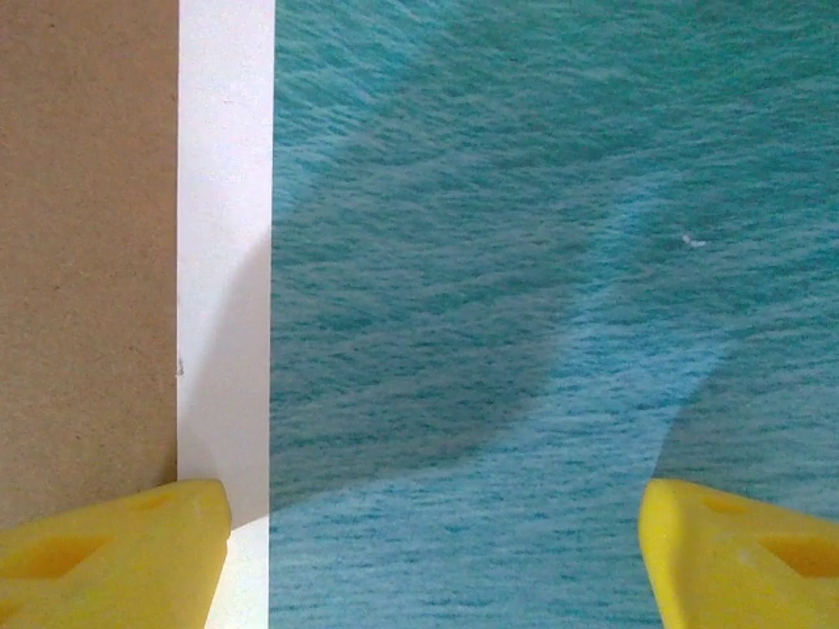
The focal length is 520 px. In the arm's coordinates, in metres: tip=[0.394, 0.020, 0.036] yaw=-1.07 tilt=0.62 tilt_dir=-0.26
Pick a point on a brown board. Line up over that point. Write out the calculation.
Brown board: pixel (85, 236)
Where the gripper would land: (428, 504)
Gap right in the image ≈ -0.055 m
Gap up in the image ≈ 0.049 m
Image right, in the arm's axes = (cos(yaw), sin(yaw)) = (cos(-1.07), sin(-1.07)) = (0.480, -0.877)
Image up, in the arm's axes = (-sin(yaw), cos(yaw)) = (0.877, 0.480)
Move = gap right * image right + gap up * image up = -0.055 * (0.480, -0.877) + 0.049 * (0.877, 0.480) = (0.017, 0.072) m
Goal = tip + move = (0.394, 0.020) + (0.017, 0.072) = (0.411, 0.092) m
Distance to move = sqrt(0.017^2 + 0.072^2) = 0.074 m
Lined up already (within 0.02 m)? 0.074 >= 0.02, so no
